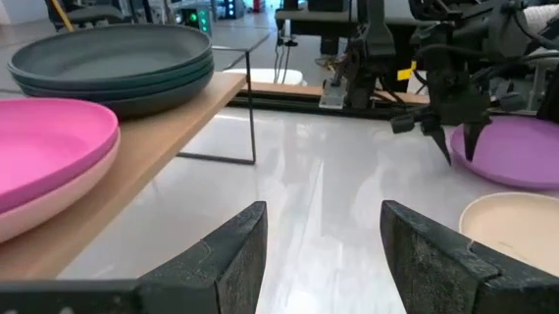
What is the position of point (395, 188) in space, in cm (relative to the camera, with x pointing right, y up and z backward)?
(16.8, -4.6, -44.8)

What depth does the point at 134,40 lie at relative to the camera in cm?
39.6

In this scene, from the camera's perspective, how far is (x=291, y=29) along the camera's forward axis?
0.952 metres

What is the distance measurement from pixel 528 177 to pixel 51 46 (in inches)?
25.46

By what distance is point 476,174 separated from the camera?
1.551 feet

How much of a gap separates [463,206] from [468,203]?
0.47 inches

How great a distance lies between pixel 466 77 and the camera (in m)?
0.406

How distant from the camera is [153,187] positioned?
1.517 ft

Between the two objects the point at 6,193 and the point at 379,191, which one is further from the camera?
the point at 379,191

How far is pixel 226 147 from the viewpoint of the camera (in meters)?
0.554

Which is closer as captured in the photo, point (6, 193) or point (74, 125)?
point (6, 193)

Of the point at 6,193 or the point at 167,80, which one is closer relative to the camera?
the point at 6,193

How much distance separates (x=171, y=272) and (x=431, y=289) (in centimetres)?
5.8

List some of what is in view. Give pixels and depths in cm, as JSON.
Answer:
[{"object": "salmon pink plate", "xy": [38, 216], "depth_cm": 17.1}, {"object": "dark teal plate", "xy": [137, 79], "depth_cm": 28.6}]

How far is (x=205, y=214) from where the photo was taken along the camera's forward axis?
412 mm

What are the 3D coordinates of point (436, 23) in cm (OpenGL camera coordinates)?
(21.4, 18.2, -42.3)

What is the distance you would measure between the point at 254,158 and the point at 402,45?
592 millimetres

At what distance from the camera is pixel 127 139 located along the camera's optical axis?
0.283 metres
